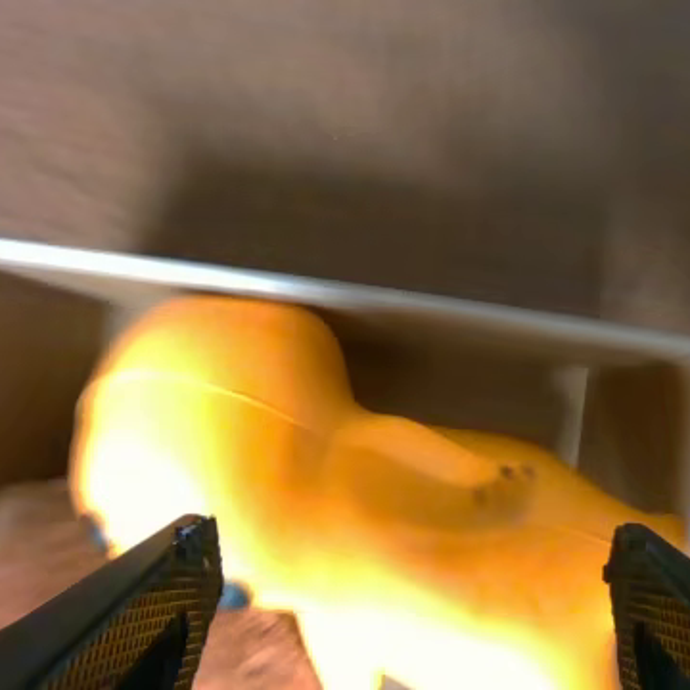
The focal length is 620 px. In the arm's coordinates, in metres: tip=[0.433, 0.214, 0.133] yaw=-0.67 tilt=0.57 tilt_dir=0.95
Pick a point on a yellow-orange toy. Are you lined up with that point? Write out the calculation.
Yellow-orange toy: pixel (418, 533)
Going straight down, the gripper lands at: (415, 533)
Offset right in the image ≈ 0.001 m
Offset up in the image ≈ -0.001 m
Image right, in the arm's axes = (cos(yaw), sin(yaw)) = (cos(-0.67), sin(-0.67)) = (0.784, -0.621)
Image up, in the arm's axes = (-sin(yaw), cos(yaw)) = (0.621, 0.784)
Move = offset right · image right + offset up · image up = 0.001 · (0.784, -0.621) + (-0.001) · (0.621, 0.784) = (0.000, -0.001) m
Goal = tip + move = (0.433, 0.214) + (0.000, -0.001) = (0.433, 0.213) m
Length of the move = √(0.000² + (-0.001)²) = 0.001 m
Lined up (within 0.02 m)? 0.001 < 0.02, so yes
